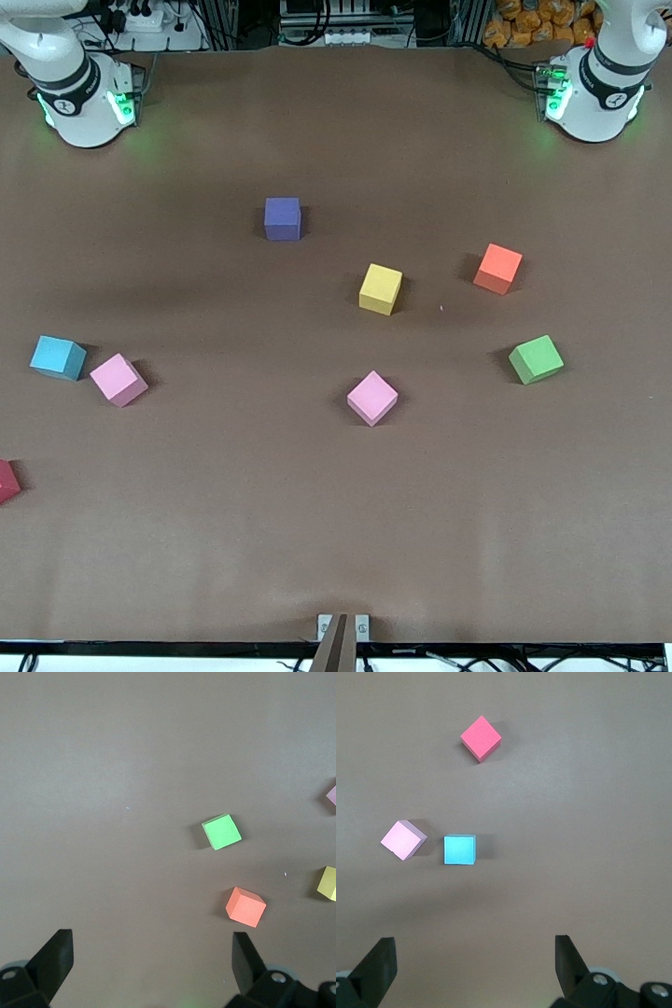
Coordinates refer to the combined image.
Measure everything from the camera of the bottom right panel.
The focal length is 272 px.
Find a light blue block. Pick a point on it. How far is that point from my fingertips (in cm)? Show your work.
Where the fingertips would meet: pixel (476, 939), depth: about 16.4 cm
Light blue block: pixel (459, 849), depth: about 56.7 cm
Ahead = object depth - fingertip depth = 56.7 - 16.4 = 40.3 cm
Right of the fingertips: about -6.2 cm
Down from the fingertips: about -4.2 cm
Total distance = sqrt(ahead^2 + right^2 + down^2) = sqrt(40.3^2 + (-6.2)^2 + (-4.2)^2) = 41.0 cm
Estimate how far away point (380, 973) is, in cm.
12.8
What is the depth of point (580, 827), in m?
0.618
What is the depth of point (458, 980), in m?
0.666
